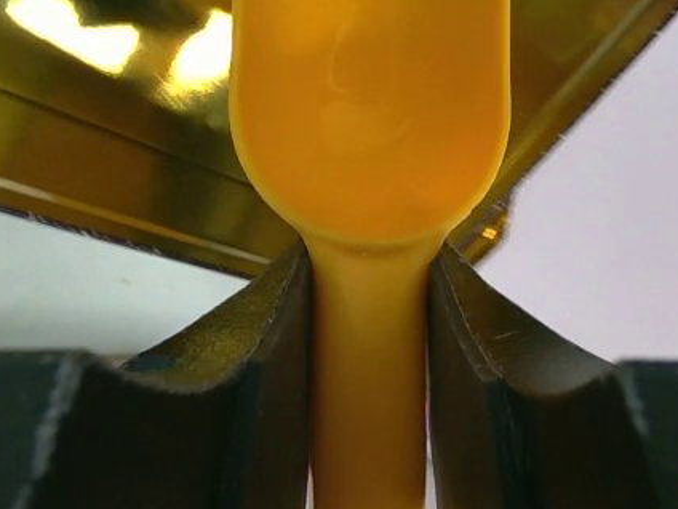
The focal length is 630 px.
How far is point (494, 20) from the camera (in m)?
0.117
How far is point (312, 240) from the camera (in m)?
0.115
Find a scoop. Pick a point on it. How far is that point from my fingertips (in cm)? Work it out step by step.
Where the fingertips would meet: at (369, 242), depth: about 14.9 cm
Scoop: at (370, 85), depth: about 11.7 cm
Ahead = object depth - fingertip depth = 11.7 - 14.9 = -3.2 cm
Right of the fingertips: about 0.0 cm
Down from the fingertips: about -3.3 cm
Straight-line distance = sqrt(ahead^2 + right^2 + down^2) = sqrt((-3.2)^2 + 0.0^2 + (-3.3)^2) = 4.6 cm
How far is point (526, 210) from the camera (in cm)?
60.8
